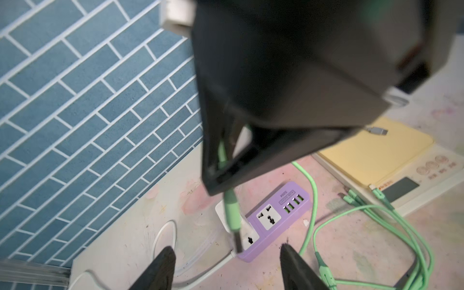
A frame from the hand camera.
1. With 3 inches more along my pointing direction, would I still be short of the purple power strip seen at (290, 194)?
Yes
2. am i left of the purple power strip
Yes
